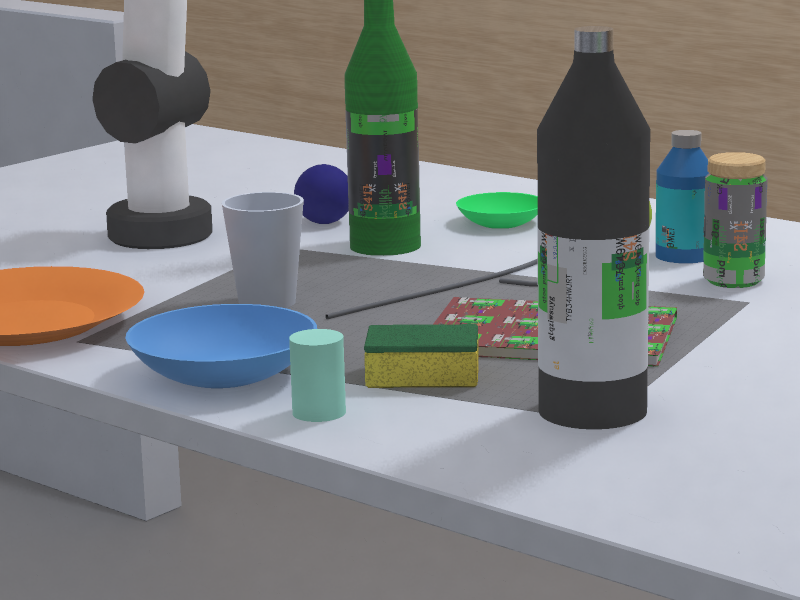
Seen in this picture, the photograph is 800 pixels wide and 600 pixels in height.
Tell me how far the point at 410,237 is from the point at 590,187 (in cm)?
59.5

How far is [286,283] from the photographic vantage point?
191.1cm

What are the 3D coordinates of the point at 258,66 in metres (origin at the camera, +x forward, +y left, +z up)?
(5.495, 0.390, 0.643)

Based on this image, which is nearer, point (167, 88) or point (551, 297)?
point (551, 297)

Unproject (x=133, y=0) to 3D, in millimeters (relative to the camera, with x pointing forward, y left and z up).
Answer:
(2090, 279, 314)

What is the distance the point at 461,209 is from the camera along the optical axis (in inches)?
86.14

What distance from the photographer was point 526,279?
1995 mm

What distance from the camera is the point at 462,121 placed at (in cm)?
504.2

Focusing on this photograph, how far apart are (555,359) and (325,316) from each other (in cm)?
36.3

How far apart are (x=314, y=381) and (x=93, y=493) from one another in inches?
87.22

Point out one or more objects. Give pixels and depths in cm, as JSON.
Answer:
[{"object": "cylinder", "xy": [317, 375], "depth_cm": 160.1}, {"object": "jar", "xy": [735, 220], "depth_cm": 192.4}]

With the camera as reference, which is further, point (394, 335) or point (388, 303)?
point (388, 303)

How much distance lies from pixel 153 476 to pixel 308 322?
6.432 ft

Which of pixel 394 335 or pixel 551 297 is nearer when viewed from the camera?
pixel 551 297

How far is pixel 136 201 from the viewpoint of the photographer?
215.7 cm

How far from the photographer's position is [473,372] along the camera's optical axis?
1.678 metres

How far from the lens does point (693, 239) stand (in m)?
2.031

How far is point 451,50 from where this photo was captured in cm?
501.3
